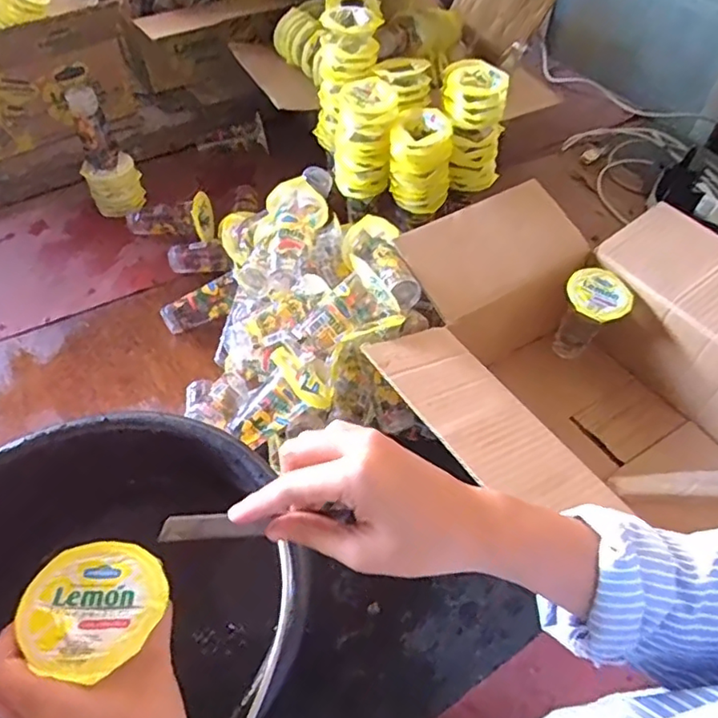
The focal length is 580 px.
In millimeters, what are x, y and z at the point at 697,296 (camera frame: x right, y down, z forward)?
(407, -76, 697)

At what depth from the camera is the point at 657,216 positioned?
2.408ft

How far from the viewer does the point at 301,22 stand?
916 mm

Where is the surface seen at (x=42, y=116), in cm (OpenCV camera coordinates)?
(-52.7, -40.3, 96.3)

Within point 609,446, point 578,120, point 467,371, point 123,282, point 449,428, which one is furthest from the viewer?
point 578,120

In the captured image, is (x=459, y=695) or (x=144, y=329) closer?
(x=459, y=695)

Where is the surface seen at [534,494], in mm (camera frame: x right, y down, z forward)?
(148, 114, 488)

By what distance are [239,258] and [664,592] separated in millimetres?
651

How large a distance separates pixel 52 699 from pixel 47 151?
95.6 cm

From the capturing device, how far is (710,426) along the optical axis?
69.7cm

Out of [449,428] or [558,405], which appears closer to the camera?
[449,428]

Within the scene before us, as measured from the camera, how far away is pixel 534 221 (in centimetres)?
73.1

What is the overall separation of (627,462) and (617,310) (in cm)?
18.1

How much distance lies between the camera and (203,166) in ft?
3.453

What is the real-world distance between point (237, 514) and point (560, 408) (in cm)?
53.5

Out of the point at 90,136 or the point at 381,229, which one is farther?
the point at 90,136

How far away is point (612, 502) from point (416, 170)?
0.452 m

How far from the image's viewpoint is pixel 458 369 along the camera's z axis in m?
0.594

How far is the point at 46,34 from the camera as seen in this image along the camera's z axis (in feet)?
2.853

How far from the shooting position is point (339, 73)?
2.526ft

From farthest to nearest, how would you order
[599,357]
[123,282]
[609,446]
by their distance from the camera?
[123,282]
[599,357]
[609,446]

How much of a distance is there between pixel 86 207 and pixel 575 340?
78.2 cm

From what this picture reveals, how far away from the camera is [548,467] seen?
515 millimetres
